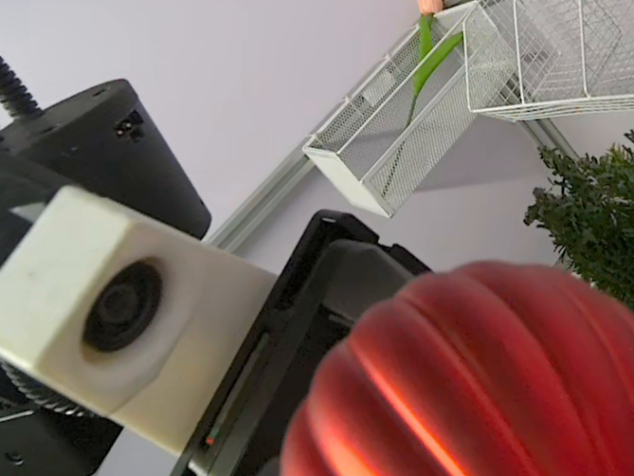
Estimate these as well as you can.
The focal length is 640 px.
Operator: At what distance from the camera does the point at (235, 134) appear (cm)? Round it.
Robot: 88
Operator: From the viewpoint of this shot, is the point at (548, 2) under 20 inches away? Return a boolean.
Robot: False
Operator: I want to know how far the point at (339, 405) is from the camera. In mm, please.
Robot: 79
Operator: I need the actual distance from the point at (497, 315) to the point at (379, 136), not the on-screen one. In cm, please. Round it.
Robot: 81
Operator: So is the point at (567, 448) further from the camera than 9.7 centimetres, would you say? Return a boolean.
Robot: False
